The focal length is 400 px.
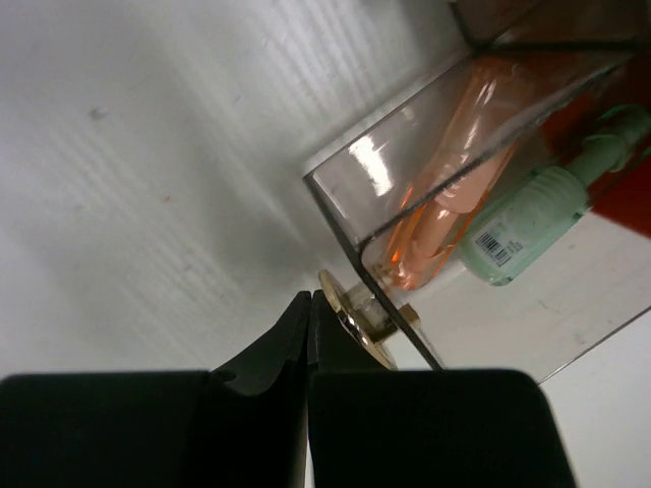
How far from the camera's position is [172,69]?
0.122 meters

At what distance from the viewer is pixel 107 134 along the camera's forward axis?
0.126 metres

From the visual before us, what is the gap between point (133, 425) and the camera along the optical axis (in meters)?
0.031

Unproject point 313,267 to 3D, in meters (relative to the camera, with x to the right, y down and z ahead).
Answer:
(-0.006, 0.008, 0.164)

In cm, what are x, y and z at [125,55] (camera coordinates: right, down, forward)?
(-6.0, -5.7, 11.8)

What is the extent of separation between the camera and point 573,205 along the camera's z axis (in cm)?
14.2

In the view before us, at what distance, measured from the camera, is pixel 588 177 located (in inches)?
5.63

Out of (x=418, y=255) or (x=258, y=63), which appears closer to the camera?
(x=258, y=63)

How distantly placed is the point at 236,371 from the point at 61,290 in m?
0.105

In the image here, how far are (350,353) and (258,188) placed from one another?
0.257 feet

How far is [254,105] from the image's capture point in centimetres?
13.2

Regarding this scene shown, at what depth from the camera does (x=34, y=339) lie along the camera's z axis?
0.150 meters

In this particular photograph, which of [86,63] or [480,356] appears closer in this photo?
[86,63]

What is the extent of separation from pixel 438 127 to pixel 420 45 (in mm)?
30

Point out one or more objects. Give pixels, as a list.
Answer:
- clear plastic drawer (437, 142)

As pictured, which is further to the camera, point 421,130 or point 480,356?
point 480,356

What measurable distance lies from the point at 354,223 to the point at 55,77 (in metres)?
0.108

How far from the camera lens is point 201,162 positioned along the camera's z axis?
136 millimetres
